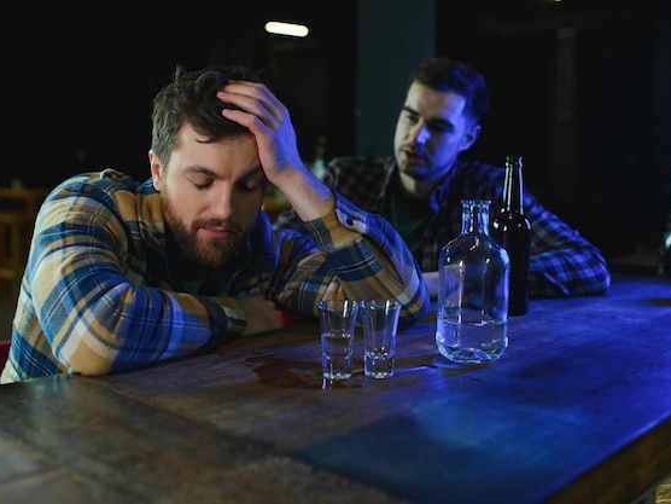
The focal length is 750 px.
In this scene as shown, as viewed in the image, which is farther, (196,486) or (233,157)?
(233,157)

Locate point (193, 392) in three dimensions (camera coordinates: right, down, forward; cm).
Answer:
(-21, 21, 113)

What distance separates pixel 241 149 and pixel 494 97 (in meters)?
3.63

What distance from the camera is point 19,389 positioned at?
44.5 inches

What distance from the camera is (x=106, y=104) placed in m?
7.89

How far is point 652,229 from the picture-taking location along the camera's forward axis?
439 cm

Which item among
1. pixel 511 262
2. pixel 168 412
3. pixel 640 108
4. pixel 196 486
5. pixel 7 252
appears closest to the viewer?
pixel 196 486

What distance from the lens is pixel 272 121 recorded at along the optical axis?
4.97 ft

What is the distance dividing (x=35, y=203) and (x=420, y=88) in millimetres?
4693

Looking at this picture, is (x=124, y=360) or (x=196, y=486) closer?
(x=196, y=486)

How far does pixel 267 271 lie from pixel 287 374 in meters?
0.50

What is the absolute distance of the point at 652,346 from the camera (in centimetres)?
146

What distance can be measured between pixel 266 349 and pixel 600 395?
59 cm

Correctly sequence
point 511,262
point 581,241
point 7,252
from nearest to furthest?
point 511,262
point 581,241
point 7,252

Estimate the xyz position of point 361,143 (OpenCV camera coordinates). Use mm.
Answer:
(177, -742, 5139)

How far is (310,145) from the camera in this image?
23.9 ft

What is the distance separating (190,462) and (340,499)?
19 centimetres

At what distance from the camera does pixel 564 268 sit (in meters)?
2.01

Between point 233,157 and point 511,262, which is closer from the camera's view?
point 233,157

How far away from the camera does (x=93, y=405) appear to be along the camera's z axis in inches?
41.6

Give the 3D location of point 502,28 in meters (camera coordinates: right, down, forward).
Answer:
(1.09, -1.45, 4.89)

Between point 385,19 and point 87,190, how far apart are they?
3.77 meters

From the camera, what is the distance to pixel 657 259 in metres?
2.72
